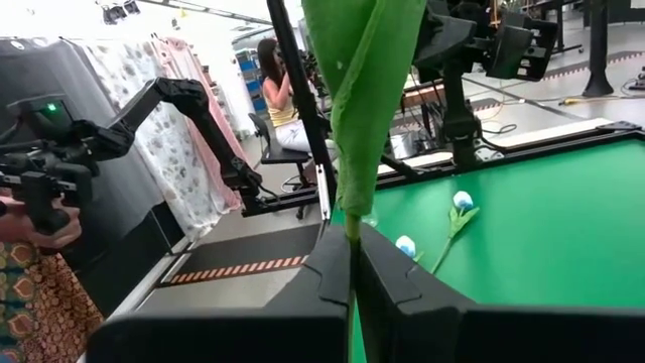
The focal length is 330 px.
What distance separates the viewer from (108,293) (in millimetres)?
2346

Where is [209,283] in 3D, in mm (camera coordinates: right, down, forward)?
(-852, 777, 2472)

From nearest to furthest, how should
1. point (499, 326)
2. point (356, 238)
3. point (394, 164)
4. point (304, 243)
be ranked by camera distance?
point (499, 326), point (356, 238), point (394, 164), point (304, 243)

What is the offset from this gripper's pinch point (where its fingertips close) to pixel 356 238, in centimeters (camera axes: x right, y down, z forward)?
(-0.1, -0.3, -1.9)

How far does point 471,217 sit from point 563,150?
0.365 m

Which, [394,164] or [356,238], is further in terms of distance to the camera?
[394,164]

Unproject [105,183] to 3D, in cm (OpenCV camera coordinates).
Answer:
(-165.0, 1.3, 247.6)

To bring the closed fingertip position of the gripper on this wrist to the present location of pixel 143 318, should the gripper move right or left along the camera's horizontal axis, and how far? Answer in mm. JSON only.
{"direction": "left", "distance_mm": 29}

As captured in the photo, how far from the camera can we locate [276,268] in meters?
2.400

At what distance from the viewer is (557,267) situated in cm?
47.8

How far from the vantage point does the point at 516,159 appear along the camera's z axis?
2.707 feet

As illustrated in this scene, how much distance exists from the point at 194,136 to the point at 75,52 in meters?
1.250

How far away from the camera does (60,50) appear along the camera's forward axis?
235.7 cm

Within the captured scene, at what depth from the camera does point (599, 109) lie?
348.5 cm

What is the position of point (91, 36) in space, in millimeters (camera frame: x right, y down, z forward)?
(-1843, -1157, 2591)

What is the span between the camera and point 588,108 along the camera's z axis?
3612 millimetres

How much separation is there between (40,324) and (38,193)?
6.223ft

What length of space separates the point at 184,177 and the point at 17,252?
5.274ft

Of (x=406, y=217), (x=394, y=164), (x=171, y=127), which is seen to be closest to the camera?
(x=406, y=217)

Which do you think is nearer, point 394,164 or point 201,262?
point 394,164

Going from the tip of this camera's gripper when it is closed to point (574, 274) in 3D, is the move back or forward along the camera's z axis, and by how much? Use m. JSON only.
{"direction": "forward", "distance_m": 0.349}

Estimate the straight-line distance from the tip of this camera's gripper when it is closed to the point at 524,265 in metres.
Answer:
0.506

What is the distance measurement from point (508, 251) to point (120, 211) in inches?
110.56

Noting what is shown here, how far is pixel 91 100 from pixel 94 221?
93.0 centimetres

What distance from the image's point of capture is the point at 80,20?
334.5 centimetres

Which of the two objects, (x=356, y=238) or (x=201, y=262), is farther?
(x=201, y=262)

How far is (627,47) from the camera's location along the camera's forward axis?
476.2 centimetres
